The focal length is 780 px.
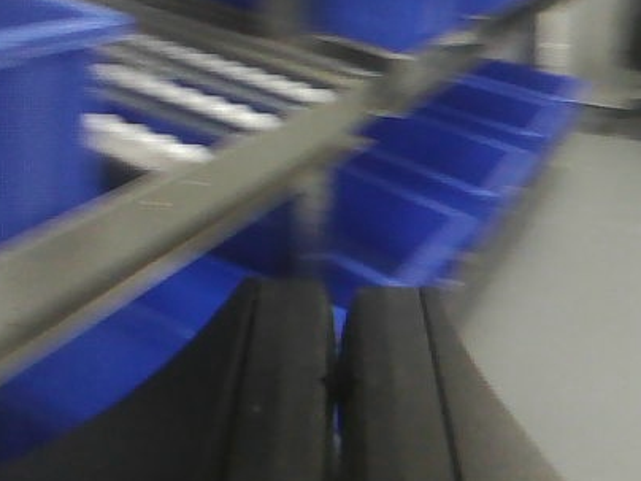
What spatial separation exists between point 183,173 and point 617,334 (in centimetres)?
178.5

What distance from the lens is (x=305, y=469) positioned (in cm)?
7.8

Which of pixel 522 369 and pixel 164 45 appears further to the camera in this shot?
pixel 522 369

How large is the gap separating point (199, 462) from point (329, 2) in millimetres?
1057

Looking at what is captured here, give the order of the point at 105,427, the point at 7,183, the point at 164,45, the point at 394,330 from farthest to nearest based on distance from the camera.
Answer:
the point at 164,45
the point at 7,183
the point at 394,330
the point at 105,427

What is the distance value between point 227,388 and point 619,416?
1.954 metres

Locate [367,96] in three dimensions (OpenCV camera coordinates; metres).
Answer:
(0.062, -0.189, 1.014)

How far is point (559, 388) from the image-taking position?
1967mm

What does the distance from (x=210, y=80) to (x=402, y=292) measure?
863mm

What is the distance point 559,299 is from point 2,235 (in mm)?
2012

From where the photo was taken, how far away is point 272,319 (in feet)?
0.346

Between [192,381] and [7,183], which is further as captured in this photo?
[7,183]

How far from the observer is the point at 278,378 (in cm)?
9.2

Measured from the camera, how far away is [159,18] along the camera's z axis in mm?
1085

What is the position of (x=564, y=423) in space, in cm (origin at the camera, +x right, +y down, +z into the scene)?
(55.7, 41.3, 186.1)

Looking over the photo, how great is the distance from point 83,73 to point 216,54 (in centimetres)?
46.0

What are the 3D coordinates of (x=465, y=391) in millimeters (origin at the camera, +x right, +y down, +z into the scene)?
(16, 17, 92)

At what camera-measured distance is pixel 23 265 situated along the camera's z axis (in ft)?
1.768

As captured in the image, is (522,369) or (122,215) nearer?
(122,215)

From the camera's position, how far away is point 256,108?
0.902 meters

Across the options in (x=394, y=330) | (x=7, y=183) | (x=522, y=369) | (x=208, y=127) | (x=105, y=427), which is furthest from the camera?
(x=522, y=369)

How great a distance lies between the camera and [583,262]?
2.547 metres

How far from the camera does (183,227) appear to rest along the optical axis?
0.693 m
